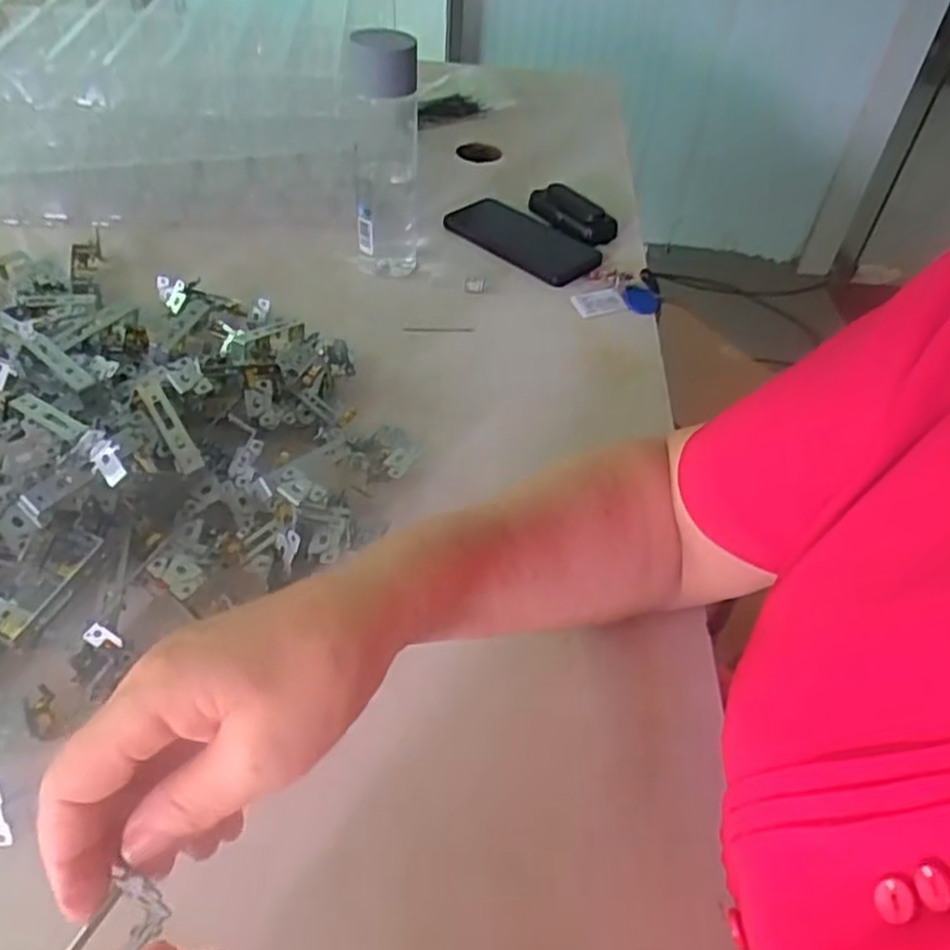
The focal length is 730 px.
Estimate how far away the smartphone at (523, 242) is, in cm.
78.5
